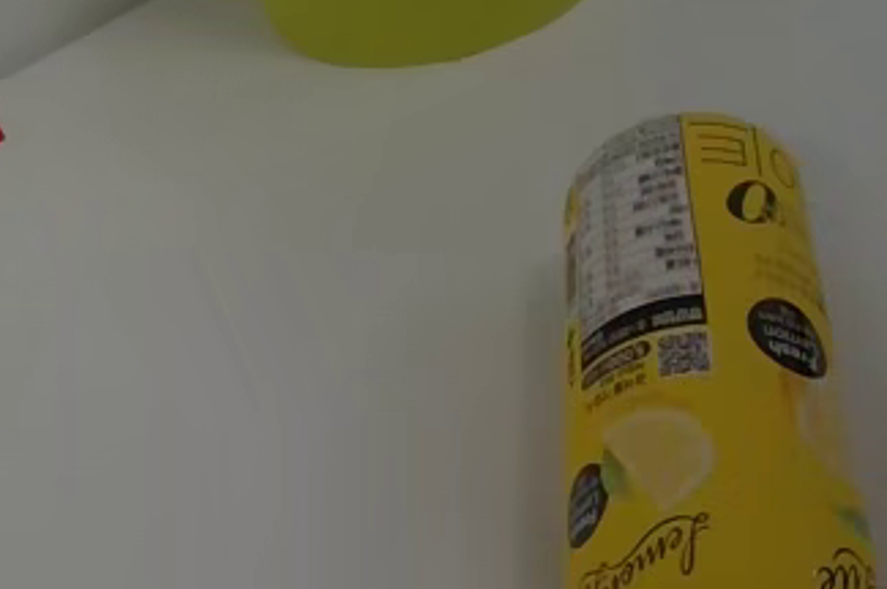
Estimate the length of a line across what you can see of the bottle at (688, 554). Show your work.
Real size ≈ 6.0 cm
Endpoints: (567, 556), (873, 553)
Size in pixels = √((873 - 567)² + (556 - 553)²) = 306 px
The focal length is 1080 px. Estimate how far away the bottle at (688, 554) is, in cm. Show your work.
Depth = focal length · real size / size in pixels = 1080 · 6.0 / 306 = 21.2 cm
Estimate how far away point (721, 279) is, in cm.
24.7
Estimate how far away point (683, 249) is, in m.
0.255
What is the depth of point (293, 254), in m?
0.380
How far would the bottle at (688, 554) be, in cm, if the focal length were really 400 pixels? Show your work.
Depth = focal length · real size / size in pixels = 400 · 6.0 / 306 = 7.8 cm
